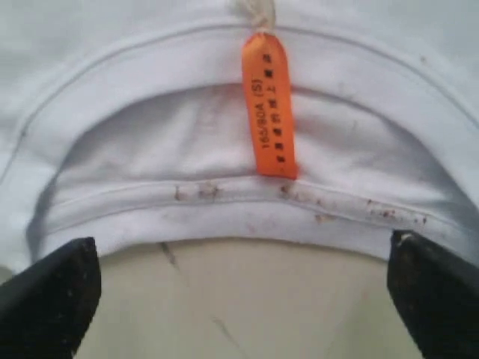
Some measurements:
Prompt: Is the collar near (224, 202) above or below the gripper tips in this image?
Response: above

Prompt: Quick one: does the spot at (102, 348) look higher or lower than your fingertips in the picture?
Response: lower

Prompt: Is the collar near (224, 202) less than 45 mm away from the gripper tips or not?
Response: yes

